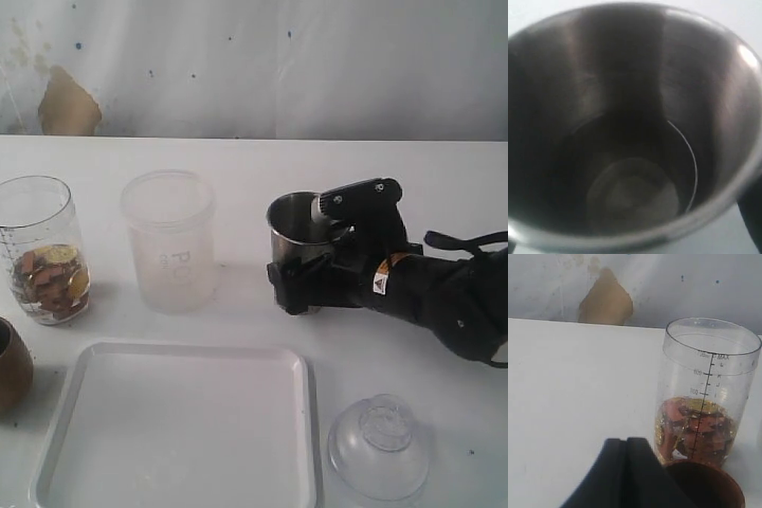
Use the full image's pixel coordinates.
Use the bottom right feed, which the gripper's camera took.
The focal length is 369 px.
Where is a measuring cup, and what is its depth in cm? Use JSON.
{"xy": [705, 392], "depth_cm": 31.4}
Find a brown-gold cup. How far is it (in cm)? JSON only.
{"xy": [718, 493], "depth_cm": 28.6}
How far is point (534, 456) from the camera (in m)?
0.39
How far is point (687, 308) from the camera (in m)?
0.77
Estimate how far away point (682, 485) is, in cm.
29.7
